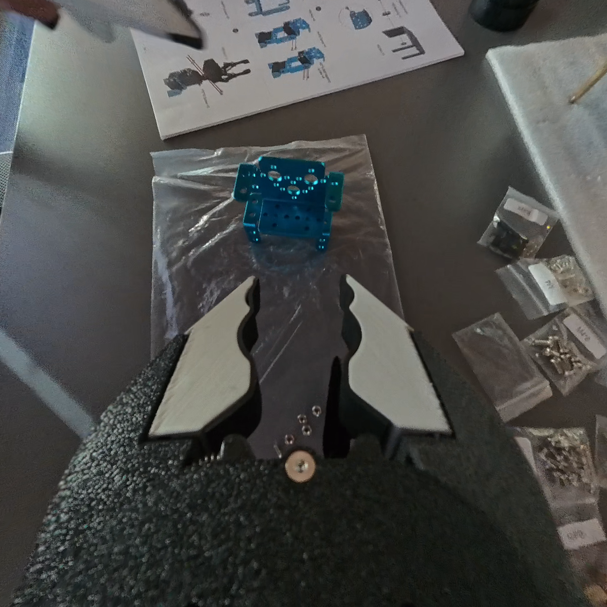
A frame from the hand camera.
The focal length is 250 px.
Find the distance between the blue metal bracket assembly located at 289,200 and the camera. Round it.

17cm

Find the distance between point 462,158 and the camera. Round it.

21cm

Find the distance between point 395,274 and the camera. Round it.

19cm

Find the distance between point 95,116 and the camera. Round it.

22cm

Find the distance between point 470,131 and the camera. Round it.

22cm

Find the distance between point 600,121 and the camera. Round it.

21cm

